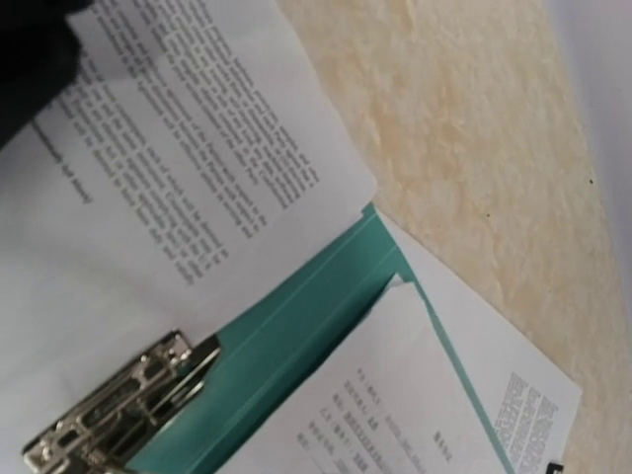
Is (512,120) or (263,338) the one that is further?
(512,120)

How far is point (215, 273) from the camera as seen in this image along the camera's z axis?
20.1 centimetres

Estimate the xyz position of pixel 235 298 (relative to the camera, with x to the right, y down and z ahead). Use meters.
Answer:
(-0.031, 0.025, 0.204)

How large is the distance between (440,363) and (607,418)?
1.001 feet

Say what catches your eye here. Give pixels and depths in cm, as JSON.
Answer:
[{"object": "folder", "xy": [296, 336], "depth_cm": 22.2}]

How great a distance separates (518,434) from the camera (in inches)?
13.17

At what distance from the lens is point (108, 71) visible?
178mm

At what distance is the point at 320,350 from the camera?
0.748 feet

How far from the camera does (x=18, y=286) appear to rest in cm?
15.5

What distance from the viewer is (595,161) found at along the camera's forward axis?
462 millimetres

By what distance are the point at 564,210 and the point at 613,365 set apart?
19.2 cm

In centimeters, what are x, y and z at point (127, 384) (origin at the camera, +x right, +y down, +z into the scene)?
(-6.6, 5.3, 17.2)

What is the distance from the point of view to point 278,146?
22.3cm

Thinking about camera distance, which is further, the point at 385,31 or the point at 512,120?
the point at 512,120

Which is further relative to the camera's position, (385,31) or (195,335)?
(385,31)

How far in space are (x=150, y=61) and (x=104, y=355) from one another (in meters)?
0.12

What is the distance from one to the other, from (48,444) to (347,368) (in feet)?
0.45

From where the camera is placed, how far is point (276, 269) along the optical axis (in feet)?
0.71
